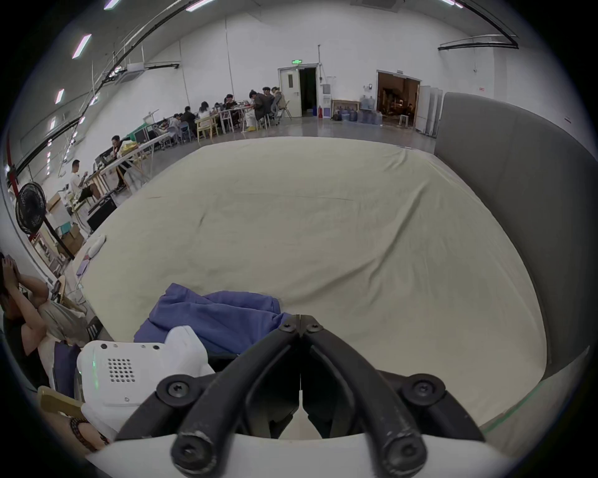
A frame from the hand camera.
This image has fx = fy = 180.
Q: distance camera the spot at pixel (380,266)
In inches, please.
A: About 13.7 in.
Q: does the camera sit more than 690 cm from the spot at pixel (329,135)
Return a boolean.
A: False
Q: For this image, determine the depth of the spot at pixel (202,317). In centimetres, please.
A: About 20.3 cm.
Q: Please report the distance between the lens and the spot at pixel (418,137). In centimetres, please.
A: About 403.1 cm.
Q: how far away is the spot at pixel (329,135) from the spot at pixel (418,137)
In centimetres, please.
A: About 312.6 cm.
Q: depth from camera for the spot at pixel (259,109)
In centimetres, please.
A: About 380.9 cm.
